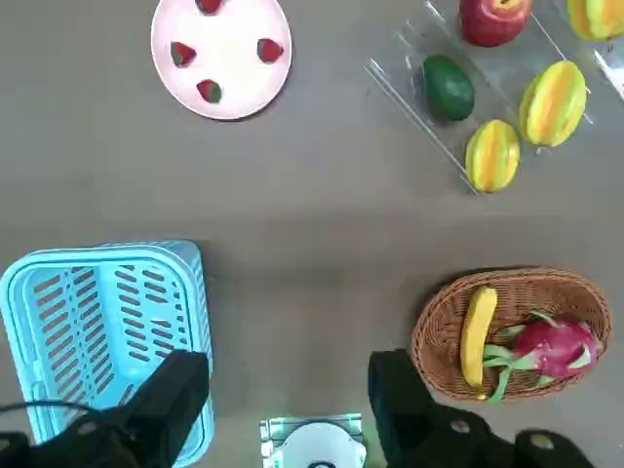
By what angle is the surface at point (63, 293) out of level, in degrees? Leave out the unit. 85
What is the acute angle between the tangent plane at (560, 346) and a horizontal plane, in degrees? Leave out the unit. 31
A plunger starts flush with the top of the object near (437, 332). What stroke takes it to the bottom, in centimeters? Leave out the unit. 5.5
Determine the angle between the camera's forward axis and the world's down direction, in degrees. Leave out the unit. 15
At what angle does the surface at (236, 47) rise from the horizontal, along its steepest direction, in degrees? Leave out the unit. 1
